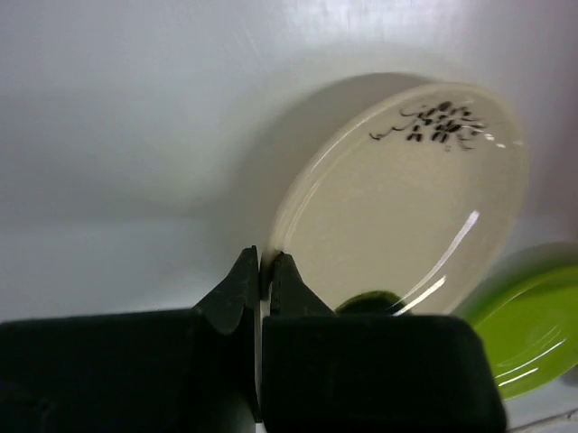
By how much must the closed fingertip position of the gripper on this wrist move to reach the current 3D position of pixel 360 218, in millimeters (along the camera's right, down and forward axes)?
(41, -18, 28)

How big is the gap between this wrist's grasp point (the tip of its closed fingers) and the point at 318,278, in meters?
0.04

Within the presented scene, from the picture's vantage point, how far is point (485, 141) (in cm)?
17.4

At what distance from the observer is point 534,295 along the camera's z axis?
0.841 ft

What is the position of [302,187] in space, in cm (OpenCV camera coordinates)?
(0.4, -1.3, 16.1)

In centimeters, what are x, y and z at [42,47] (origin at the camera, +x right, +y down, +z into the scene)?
(-8.6, -5.8, 12.0)

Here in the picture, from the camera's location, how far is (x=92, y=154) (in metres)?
0.14

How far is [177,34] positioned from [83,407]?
0.427 feet

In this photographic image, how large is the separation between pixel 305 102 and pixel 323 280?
0.09 meters

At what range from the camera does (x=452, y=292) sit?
221 mm

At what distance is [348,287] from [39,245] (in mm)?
149

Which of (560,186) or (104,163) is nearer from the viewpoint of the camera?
(104,163)

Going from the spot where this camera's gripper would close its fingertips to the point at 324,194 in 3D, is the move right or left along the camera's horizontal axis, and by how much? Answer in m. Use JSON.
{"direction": "right", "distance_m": 0.022}

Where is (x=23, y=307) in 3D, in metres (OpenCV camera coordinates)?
(-0.130, 0.044, 0.169)

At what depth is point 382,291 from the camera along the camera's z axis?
0.21 metres

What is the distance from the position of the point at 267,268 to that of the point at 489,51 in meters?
0.14

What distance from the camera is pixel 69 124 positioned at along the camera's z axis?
0.13m

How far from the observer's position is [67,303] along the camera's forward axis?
0.567 feet

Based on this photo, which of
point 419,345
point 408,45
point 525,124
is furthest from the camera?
point 525,124

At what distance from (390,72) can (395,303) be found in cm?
13.2

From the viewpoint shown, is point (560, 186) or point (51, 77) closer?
point (51, 77)

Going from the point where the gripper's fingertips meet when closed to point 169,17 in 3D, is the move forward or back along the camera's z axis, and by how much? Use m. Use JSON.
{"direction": "back", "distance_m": 0.025}

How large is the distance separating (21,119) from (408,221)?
17.7 cm

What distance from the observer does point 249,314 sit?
0.08 meters

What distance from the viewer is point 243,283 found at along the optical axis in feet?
0.34

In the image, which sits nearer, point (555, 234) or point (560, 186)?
point (560, 186)

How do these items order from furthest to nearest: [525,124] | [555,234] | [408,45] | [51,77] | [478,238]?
[555,234], [478,238], [525,124], [408,45], [51,77]
